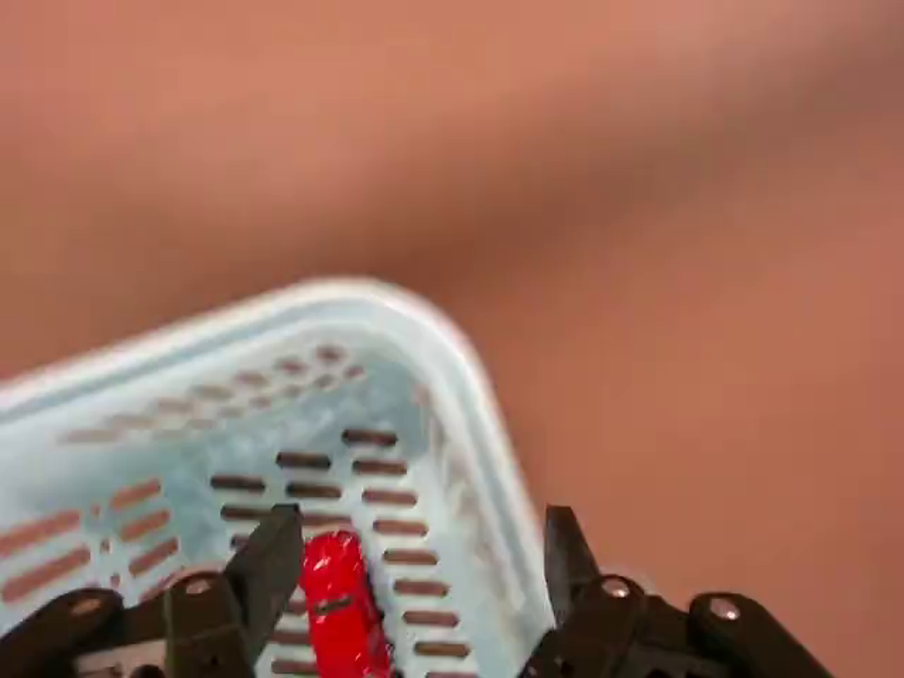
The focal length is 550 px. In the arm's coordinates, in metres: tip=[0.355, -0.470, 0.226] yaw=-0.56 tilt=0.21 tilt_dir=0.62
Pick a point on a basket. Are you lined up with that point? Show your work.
Basket: pixel (336, 399)
Going straight down, the gripper lands at: (421, 443)
Gap right in the image ≈ -0.058 m
Gap up in the image ≈ 0.030 m
Image right, in the arm's axes = (cos(yaw), sin(yaw)) = (cos(-0.56), sin(-0.56)) = (0.847, -0.531)
Image up, in the arm's axes = (-sin(yaw), cos(yaw)) = (0.531, 0.847)
Move = gap right × image right + gap up × image up = -0.058 × (0.847, -0.531) + 0.030 × (0.531, 0.847) = (-0.033, 0.056) m
Goal = tip + move = (0.355, -0.470) + (-0.033, 0.056) = (0.322, -0.414) m
Distance to move = √((-0.033)² + 0.056²) = 0.065 m
Lined up (within 0.02 m)? 0.065 ≥ 0.02, so no
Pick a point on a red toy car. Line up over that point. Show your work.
Red toy car: pixel (349, 643)
Going straight down, the gripper lands at: (421, 443)
Gap right in the image ≈ -0.045 m
Gap up in the image ≈ -0.120 m
Image right, in the arm's axes = (cos(yaw), sin(yaw)) = (cos(-0.56), sin(-0.56)) = (0.847, -0.531)
Image up, in the arm's axes = (-sin(yaw), cos(yaw)) = (0.531, 0.847)
Move = gap right × image right + gap up × image up = -0.045 × (0.847, -0.531) + (-0.120) × (0.531, 0.847) = (-0.102, -0.078) m
Goal = tip + move = (0.355, -0.470) + (-0.102, -0.078) = (0.253, -0.548) m
Distance to move = √((-0.102)² + (-0.078)²) = 0.128 m
Lined up to begin with (within 0.02 m)? 0.128 ≥ 0.02, so no
